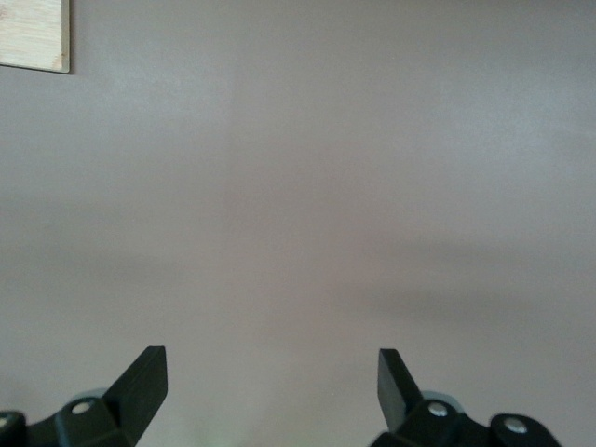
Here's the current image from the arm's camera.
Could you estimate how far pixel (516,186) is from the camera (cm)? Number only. 53.0
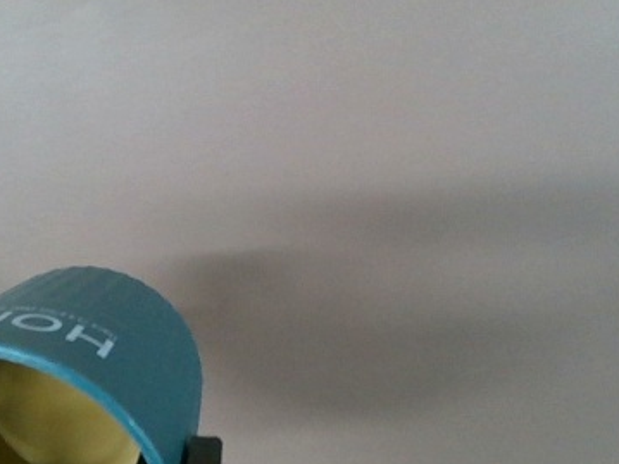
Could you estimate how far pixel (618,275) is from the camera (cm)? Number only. 36.3
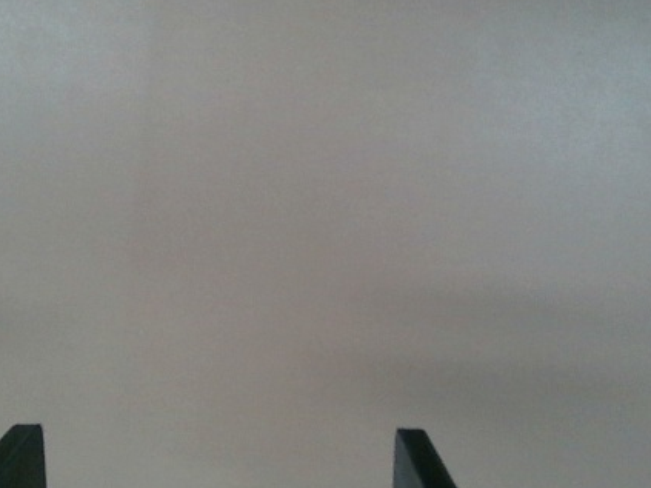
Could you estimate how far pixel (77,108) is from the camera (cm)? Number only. 51.8
